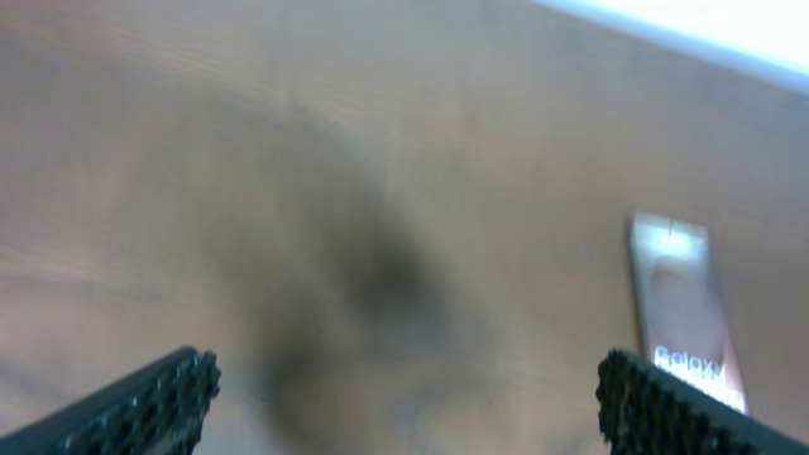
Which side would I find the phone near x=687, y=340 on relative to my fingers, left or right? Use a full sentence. Measured against the claw, the phone near x=687, y=340 lies right.
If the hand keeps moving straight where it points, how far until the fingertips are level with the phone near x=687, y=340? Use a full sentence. Looking down the gripper's axis, the fingertips are behind the phone near x=687, y=340 by 0.183 meters.
